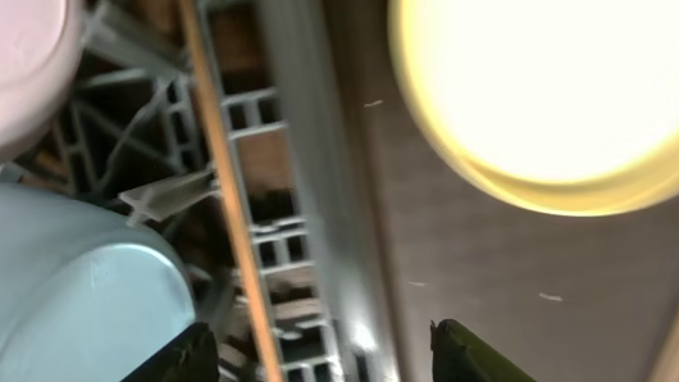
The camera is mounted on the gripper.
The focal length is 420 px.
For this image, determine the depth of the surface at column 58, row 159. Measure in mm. 193 mm.
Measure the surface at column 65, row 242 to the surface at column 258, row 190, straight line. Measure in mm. 104 mm.
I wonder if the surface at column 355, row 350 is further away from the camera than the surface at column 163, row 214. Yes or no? Yes.
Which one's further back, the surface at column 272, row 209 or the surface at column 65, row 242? The surface at column 272, row 209.
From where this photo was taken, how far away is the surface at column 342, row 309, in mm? 218 mm.
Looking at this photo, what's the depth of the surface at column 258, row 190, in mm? 209 mm.
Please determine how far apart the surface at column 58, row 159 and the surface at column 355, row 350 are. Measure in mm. 178 mm.
